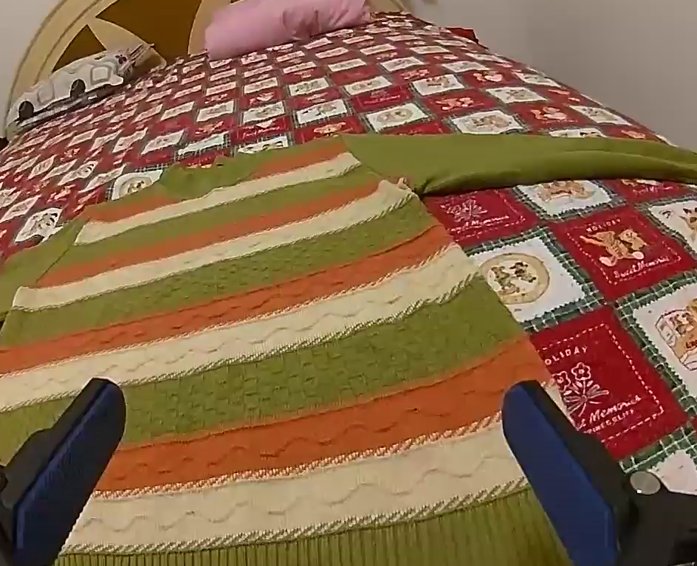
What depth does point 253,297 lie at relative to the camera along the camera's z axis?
33.0cm

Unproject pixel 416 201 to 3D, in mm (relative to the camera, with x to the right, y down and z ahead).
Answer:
(58, -68, 378)

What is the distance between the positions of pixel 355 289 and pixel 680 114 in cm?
142.3

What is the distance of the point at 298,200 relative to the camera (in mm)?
429

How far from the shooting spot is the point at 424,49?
35.91 inches

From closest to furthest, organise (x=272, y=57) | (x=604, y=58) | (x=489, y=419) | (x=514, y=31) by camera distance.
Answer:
(x=489, y=419), (x=272, y=57), (x=604, y=58), (x=514, y=31)

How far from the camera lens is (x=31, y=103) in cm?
126.1

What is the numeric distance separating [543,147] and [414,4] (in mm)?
1654

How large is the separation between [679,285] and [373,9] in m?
1.727

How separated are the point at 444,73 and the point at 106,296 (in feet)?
2.128

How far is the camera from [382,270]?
326mm

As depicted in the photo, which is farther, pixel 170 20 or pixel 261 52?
pixel 170 20

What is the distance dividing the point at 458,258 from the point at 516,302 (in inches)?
2.13

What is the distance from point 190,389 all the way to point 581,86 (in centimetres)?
190.2

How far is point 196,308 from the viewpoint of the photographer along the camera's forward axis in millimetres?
329

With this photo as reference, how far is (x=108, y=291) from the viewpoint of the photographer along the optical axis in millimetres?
363

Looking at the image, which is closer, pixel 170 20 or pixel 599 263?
pixel 599 263

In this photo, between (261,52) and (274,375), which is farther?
(261,52)

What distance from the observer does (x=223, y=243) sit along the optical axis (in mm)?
394

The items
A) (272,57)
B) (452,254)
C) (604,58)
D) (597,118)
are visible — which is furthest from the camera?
(604,58)

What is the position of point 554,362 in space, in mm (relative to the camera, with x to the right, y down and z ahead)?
(119, 47, 241)

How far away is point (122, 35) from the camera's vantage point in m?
1.454

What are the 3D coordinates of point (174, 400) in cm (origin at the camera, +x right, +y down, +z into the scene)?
(-10.7, 7.5, 26.4)
